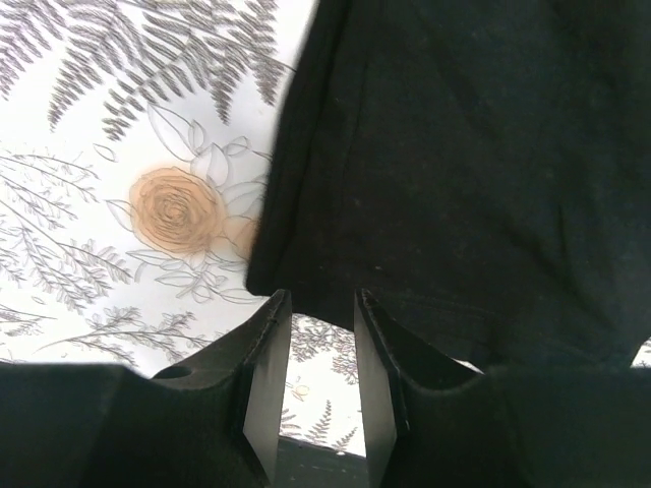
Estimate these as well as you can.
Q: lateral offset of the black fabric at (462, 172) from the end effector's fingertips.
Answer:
The side offset from the fingertips to the black fabric at (462, 172) works out to 56 mm right.
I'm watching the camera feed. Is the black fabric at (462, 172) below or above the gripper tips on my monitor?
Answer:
In the photo, the black fabric at (462, 172) is above the gripper tips.
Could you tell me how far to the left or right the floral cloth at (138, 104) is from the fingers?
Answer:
The left/right displacement of the floral cloth at (138, 104) relative to the tool tip is 70 mm left.
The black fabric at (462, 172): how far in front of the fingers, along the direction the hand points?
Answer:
Moving straight along its axis, the tool tip reaches the level of the black fabric at (462, 172) after 45 mm.
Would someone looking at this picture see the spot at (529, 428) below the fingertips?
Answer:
Yes.
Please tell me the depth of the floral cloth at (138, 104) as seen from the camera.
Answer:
In camera coordinates, the floral cloth at (138, 104) has a depth of 151 mm.
